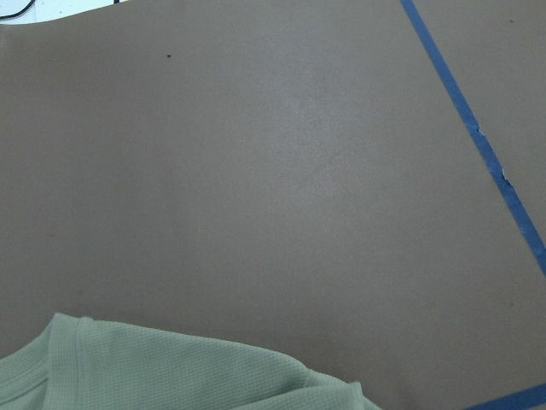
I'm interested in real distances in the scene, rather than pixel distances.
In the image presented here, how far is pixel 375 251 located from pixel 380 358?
0.222 ft

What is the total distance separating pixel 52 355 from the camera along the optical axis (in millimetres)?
255

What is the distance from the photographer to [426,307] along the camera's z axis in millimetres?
254

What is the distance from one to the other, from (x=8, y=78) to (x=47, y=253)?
0.571 ft

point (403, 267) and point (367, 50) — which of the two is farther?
point (367, 50)

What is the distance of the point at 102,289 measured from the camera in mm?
271

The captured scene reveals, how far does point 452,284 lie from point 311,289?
93 millimetres

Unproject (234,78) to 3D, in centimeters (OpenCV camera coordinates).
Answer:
(-3.4, -10.6, 33.2)

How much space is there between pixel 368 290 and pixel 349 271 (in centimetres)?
1.8

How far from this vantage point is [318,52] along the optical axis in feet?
1.106

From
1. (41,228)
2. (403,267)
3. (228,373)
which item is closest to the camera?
(228,373)

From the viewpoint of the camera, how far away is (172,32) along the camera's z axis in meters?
0.355

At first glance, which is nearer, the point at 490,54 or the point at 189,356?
the point at 189,356

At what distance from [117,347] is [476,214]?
0.846ft

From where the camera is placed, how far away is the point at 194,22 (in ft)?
1.173

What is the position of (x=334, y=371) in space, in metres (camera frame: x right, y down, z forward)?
(0.037, 0.101, 0.238)

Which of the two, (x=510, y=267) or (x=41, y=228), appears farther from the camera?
(x=41, y=228)

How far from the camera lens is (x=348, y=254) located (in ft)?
0.873

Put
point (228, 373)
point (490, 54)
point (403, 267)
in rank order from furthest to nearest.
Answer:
point (490, 54) > point (403, 267) > point (228, 373)

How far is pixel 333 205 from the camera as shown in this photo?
0.922 ft

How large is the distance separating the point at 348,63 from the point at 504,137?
0.135 m

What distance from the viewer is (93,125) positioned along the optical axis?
322 mm

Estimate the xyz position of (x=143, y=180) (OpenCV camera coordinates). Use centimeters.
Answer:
(-9.9, -1.8, 30.0)
